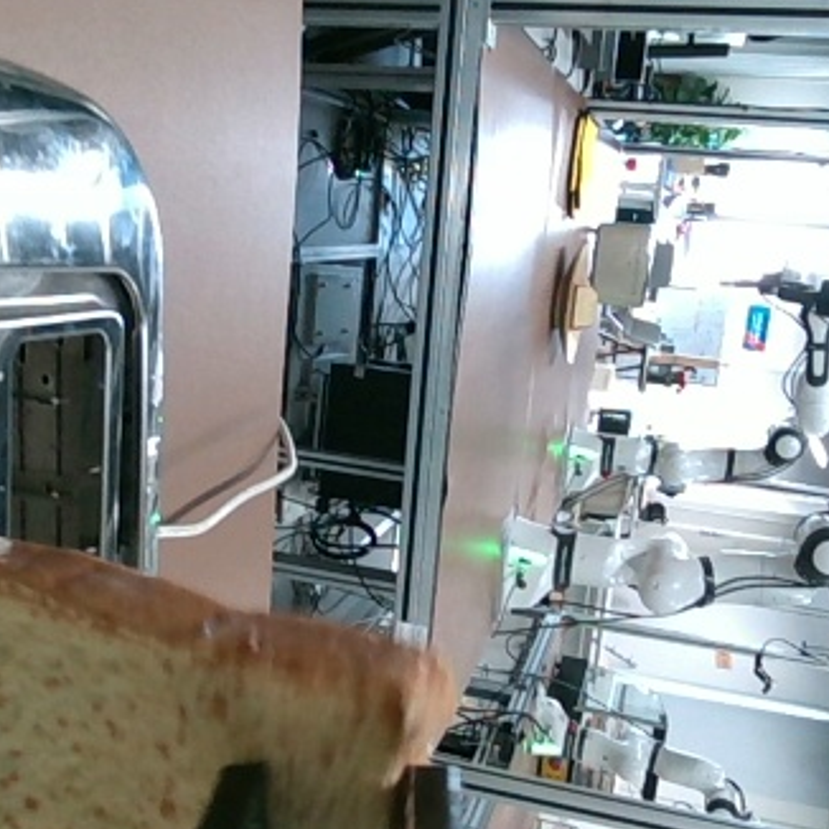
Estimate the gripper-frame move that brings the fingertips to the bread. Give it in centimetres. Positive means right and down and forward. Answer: (-5.3, -1.6, +0.7)
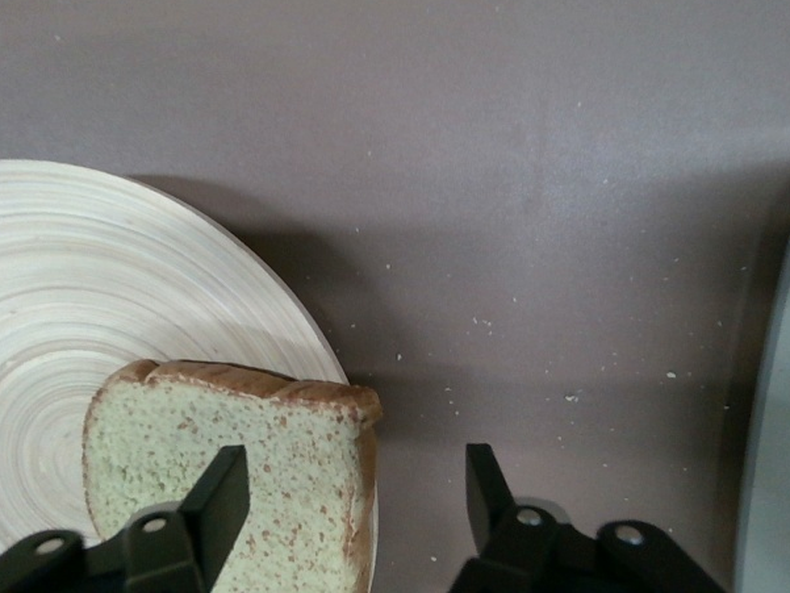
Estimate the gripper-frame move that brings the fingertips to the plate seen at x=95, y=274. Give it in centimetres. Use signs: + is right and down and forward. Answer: (-11.9, -5.5, +6.8)
